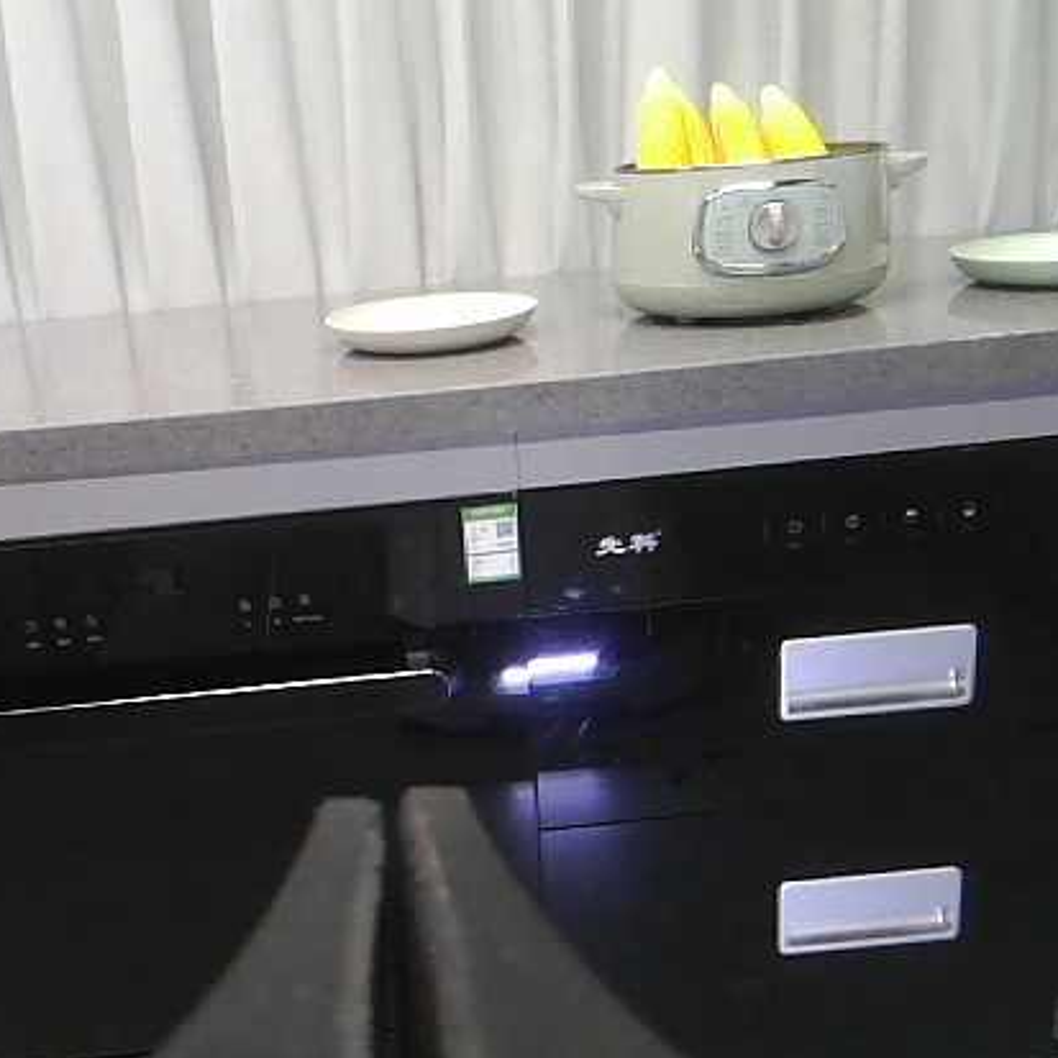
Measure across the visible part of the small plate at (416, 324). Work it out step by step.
True size ≈ 18.2 cm
Edge pixels: (337, 333), (531, 313)
Size in the image = √((531 − 337)² + (333 − 313)²) = 195 px
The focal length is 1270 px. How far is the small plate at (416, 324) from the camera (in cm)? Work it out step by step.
Distance from the camera = focal length × true size / size in the image = 1270 × 18.2 / 195 = 118.5 cm
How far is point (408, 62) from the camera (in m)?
1.500
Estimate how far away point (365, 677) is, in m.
1.035
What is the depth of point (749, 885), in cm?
114.7
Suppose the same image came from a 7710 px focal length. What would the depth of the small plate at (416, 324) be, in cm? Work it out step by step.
Distance from the camera = focal length × true size / size in the image = 7710 × 18.2 / 195 = 719.6 cm
